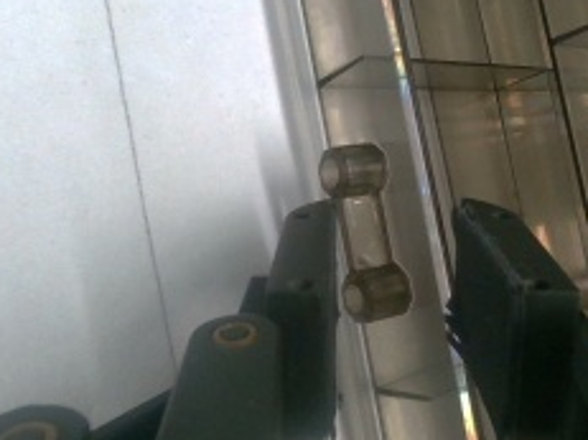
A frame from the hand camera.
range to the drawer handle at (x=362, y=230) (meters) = 0.110
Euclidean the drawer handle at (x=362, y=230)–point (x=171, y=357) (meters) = 0.043
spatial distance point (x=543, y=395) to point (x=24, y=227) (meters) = 0.085
